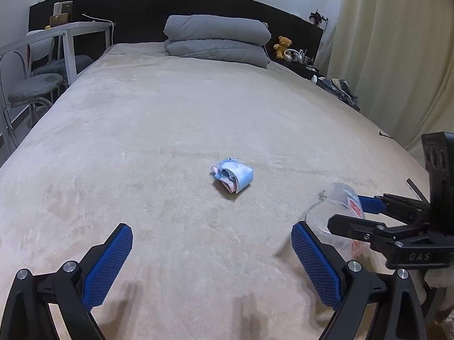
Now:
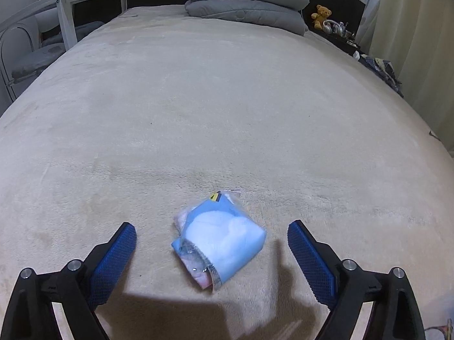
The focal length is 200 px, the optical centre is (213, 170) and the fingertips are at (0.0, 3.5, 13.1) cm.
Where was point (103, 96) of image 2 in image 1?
[142, 117]
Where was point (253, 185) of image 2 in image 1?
[242, 157]
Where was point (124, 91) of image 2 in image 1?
[155, 115]
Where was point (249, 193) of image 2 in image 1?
[241, 160]
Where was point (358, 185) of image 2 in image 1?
[301, 160]
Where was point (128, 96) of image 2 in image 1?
[159, 118]
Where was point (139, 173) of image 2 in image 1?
[187, 153]
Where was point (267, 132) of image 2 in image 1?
[245, 136]
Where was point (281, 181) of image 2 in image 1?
[256, 156]
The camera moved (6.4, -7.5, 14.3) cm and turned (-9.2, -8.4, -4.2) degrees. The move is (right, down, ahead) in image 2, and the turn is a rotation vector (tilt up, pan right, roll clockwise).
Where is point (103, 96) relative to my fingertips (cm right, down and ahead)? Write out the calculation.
Same point in image 1: (142, 117)
Lens distortion: too large to triangulate
Depth: about 21.0 cm
Right of the camera: about -13.8 cm
Down from the camera: about -9.4 cm
From the fingertips = (right, down, depth) - fingertips = (-13.8, -9.4, 21.0) - (0.0, 3.5, 13.1) = (-13.8, -12.9, 7.9) cm
Between the fingers? no
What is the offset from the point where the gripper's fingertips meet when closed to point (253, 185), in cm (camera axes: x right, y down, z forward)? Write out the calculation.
Same point in image 1: (242, 157)
Lens distortion: small
Corrected for the turn = (242, 157) rotated by (9.2, 8.4, 4.2) degrees = (276, 127)
Parallax in y = 127 - 185 = -58 px
Pixels from centre = 127 - 170 = -43 px
Depth = (focal length * move down - pixels from centre * move ahead) / parallax = (200 * (-7.5) - (-43) * 14.3) / (-58) = (-1500 - (-614.9)) / (-58) = -885.1 / (-58) = 15.3 cm
Right of the camera = (x - centre x) * depth / focal length = (253 - 213) * 15.3 / 200 = 3.1 cm
Down from the camera = (y - centre y) * depth / focal length = (185 - 170) * 15.3 / 200 = 1.1 cm
From the fingertips = (right, down, depth) - fingertips = (3.1, 1.1, 15.3) - (0.0, 3.5, 13.1) = (3.1, -2.4, 2.2) cm
Between the fingers? no
